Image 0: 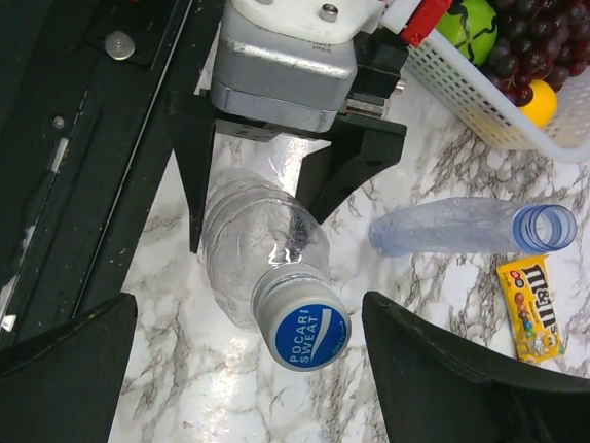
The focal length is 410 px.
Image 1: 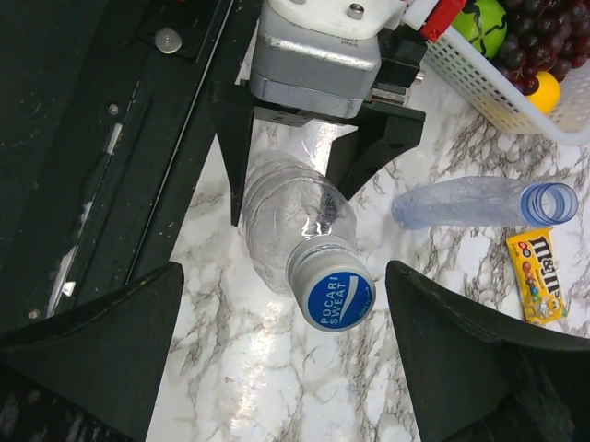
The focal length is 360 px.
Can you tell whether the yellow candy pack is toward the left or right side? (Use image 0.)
right
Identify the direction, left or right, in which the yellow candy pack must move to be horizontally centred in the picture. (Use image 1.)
left
